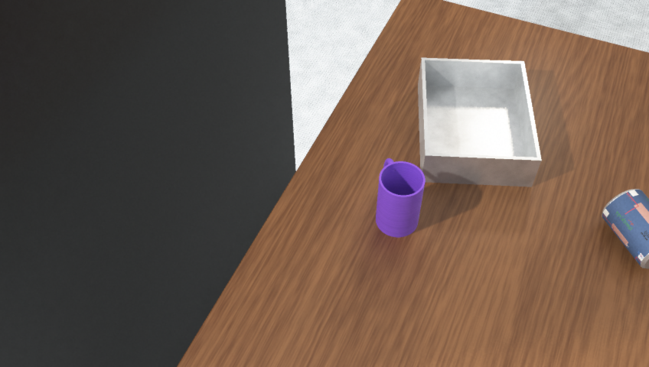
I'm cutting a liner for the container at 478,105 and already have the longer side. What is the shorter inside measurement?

approx. 0.18 metres

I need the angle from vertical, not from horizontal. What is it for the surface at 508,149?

approx. 90 deg

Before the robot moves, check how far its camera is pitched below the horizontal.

approx. 51 deg

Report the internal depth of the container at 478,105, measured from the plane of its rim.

approx. 0.06 metres

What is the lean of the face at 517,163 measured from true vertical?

approx. 2 deg

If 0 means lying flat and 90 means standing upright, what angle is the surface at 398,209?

approx. 90 deg

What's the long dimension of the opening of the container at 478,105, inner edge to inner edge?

approx. 0.23 metres

